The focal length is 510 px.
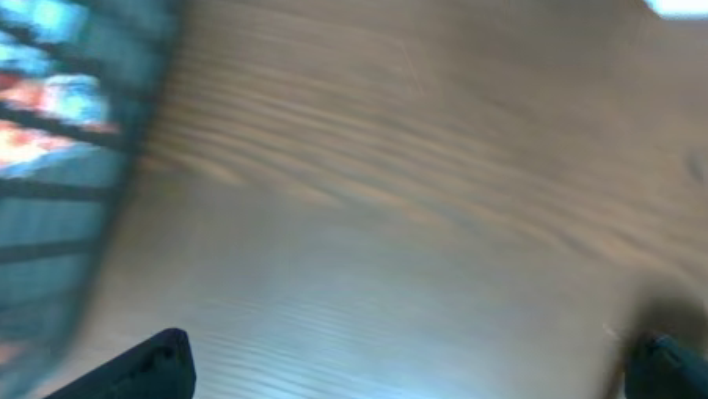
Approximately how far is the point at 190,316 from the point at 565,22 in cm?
37.5

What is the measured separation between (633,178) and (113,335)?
1.373 feet

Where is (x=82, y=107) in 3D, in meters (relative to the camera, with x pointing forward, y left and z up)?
(0.375, 0.189, 0.065)

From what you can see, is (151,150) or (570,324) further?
(151,150)

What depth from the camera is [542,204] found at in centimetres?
38.2

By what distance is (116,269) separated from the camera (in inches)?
16.42

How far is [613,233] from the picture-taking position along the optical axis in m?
0.374

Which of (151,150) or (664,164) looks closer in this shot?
(664,164)

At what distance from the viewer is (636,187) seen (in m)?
0.374

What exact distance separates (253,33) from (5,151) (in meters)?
0.192

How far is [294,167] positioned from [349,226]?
0.210 ft

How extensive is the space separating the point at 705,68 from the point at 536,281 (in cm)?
21.9

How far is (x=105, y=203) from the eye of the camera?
407mm

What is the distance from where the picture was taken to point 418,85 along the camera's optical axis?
0.400 m

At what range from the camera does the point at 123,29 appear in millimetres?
385

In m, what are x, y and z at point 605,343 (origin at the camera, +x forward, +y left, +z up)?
(0.370, -0.189, -0.108)

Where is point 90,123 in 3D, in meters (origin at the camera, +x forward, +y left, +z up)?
(0.376, 0.184, 0.054)

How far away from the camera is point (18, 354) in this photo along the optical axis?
38.0cm

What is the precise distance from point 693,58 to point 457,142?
0.201 m

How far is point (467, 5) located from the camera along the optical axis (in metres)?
0.400
